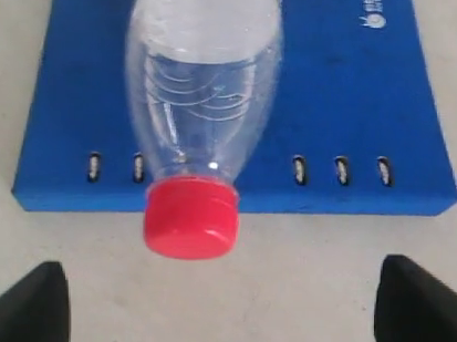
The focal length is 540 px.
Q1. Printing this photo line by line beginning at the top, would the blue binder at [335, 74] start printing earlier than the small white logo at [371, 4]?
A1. No.

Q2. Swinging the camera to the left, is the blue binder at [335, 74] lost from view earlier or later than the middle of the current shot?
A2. Earlier.

